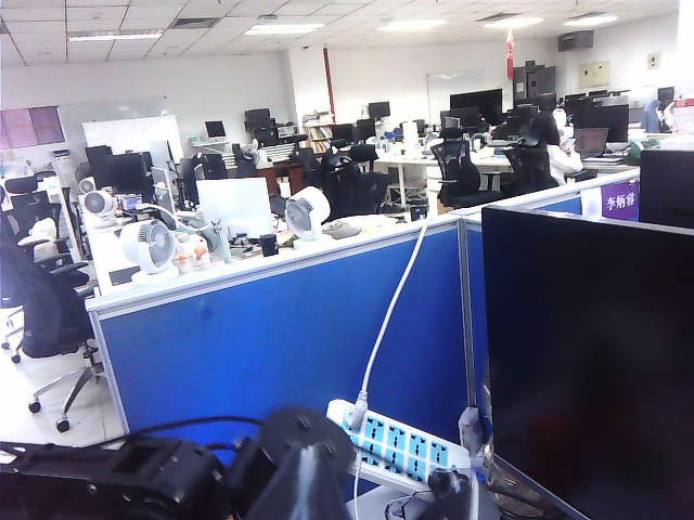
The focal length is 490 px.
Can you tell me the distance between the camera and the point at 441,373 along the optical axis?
91.6cm

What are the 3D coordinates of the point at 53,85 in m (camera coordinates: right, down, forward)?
(-3.550, -2.055, 5.861)

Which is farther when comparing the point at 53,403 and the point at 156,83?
the point at 156,83

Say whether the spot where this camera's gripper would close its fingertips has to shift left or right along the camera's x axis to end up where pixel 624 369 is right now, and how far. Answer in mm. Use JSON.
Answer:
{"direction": "right", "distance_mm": 267}

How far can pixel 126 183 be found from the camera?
370.1cm

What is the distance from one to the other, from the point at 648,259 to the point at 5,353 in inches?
171.24

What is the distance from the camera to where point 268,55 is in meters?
6.852

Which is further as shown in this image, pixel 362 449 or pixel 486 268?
pixel 362 449

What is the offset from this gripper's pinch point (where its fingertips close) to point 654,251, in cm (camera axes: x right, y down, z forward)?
(26.4, -4.3, 32.5)

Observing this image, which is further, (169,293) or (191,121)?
(191,121)

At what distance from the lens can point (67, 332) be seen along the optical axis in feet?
9.494

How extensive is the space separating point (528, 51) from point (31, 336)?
6371mm

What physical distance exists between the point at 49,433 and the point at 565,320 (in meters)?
2.895

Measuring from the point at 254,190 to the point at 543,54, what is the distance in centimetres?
552.3

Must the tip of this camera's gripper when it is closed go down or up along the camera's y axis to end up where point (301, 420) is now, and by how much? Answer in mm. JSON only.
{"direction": "down", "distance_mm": 64}

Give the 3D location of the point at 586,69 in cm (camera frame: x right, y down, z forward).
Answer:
(301.6, -244.5, 642.6)

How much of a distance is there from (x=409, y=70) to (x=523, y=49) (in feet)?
4.909

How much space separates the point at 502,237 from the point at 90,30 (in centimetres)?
590.4

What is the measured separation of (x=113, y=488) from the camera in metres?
0.297

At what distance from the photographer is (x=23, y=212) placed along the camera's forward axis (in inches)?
149.55

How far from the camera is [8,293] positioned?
117.45 inches

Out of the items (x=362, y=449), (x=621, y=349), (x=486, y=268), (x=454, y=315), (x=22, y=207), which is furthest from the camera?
(x=22, y=207)

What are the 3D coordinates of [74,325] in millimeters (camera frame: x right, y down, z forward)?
(-1642, 396, 2917)

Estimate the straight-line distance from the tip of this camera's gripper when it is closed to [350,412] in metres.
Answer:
0.718

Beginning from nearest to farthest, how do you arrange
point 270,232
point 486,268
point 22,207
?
point 486,268
point 270,232
point 22,207

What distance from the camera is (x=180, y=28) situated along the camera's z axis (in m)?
5.530

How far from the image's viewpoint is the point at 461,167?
4.229 metres
